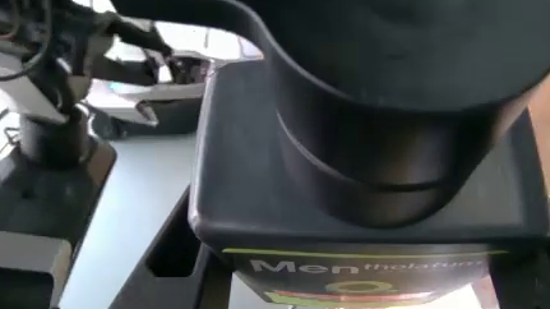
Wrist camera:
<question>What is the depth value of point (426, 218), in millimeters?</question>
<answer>73 millimeters.</answer>
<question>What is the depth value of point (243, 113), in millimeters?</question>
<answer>84 millimeters.</answer>
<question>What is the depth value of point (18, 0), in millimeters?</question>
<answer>515 millimeters.</answer>
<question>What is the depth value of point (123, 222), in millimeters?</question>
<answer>1630 millimeters.</answer>
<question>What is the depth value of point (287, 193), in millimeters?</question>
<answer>76 millimeters.</answer>
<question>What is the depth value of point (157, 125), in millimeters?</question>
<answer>1977 millimeters.</answer>
